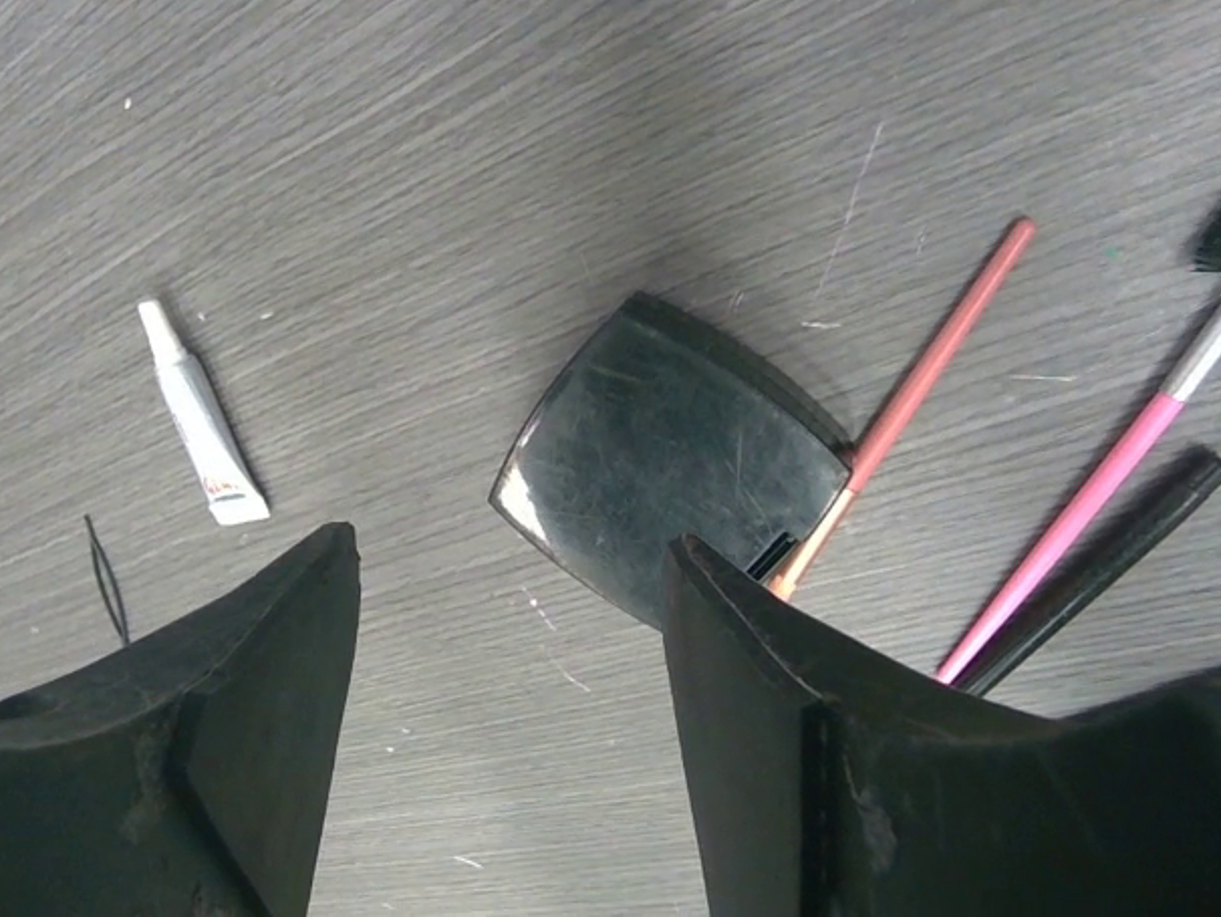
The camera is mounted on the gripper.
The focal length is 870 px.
**If this photo were flipped top-to-bottom, which side of the black compact would the white tube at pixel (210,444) be on: right or left?**
Left

**Hauling the white tube over to the black compact, which side of the white tube is the leading side, left or right?**
Right

